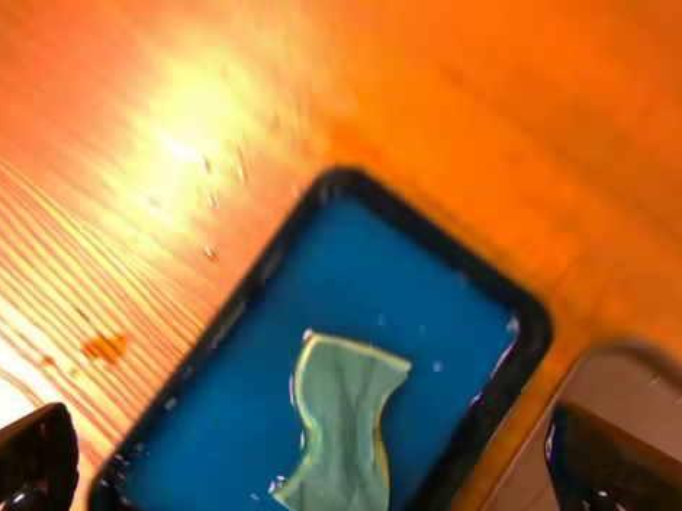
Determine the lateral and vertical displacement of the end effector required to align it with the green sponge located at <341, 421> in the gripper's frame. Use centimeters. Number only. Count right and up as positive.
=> (1.9, -14.7)
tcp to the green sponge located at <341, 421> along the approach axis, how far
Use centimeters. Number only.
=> 15.0
